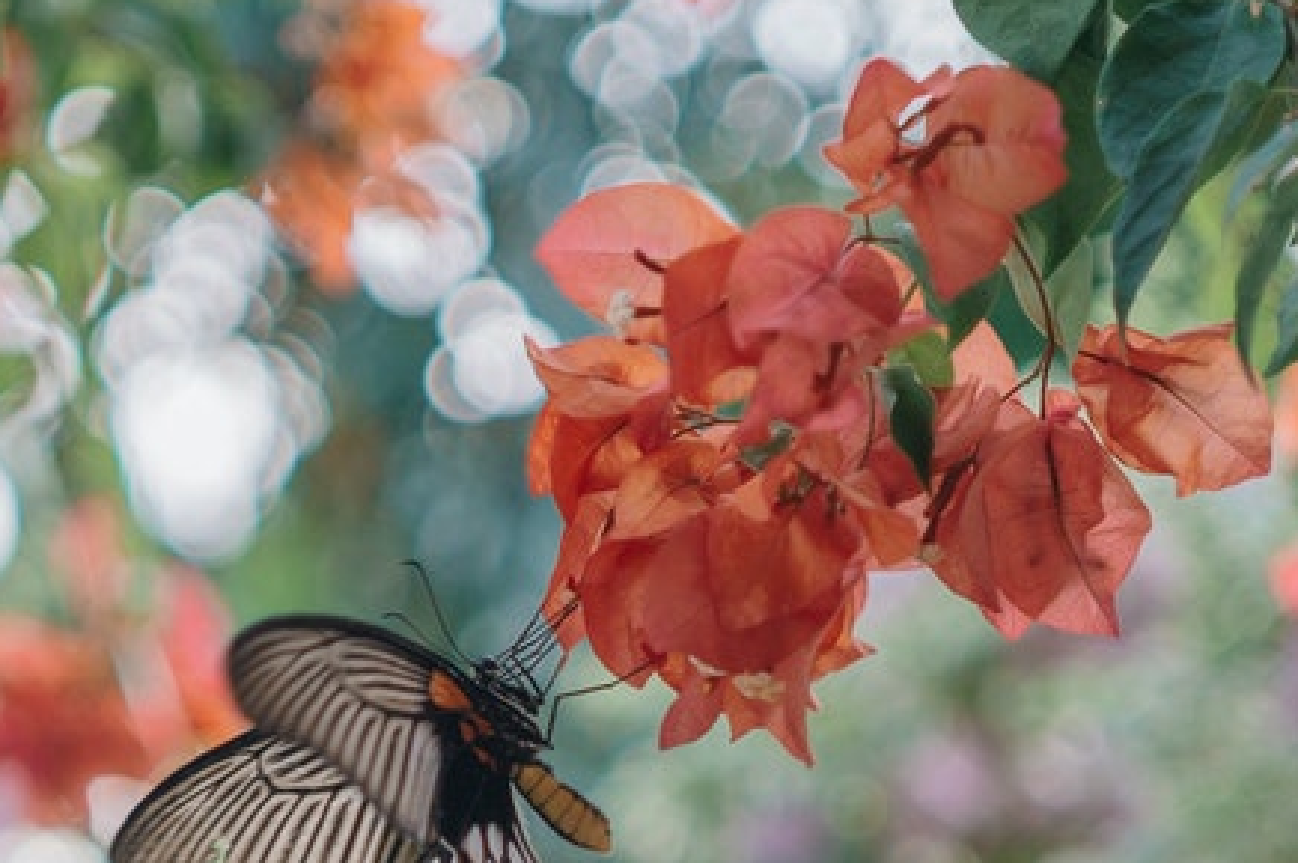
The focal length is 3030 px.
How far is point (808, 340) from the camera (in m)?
0.410
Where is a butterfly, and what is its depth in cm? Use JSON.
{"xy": [385, 801], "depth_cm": 51.4}
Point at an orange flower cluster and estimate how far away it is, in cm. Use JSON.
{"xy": [802, 421], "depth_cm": 41.3}
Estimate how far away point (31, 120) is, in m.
0.891
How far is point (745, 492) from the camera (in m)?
0.434
